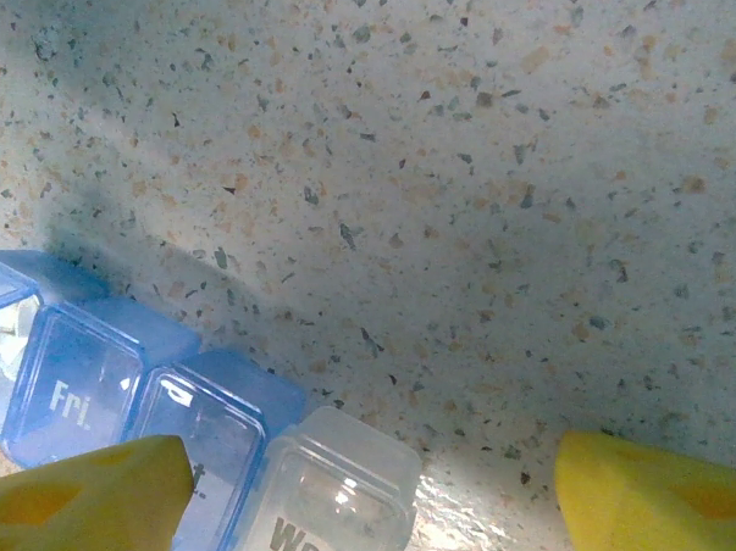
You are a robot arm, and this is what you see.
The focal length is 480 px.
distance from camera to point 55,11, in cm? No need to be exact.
The distance from the camera to point 55,11 is 12 cm.
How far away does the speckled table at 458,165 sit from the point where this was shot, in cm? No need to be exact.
The speckled table at 458,165 appears at a camera distance of 10 cm.
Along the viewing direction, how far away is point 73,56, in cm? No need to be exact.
In camera coordinates, point 73,56 has a depth of 12 cm.
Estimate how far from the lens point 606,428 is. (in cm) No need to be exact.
From where the picture was taken, point 606,428 is about 9 cm away.
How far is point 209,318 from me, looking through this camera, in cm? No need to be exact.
The distance from the camera to point 209,318 is 11 cm.
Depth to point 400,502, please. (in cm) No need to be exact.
Point 400,502 appears at a camera distance of 9 cm.
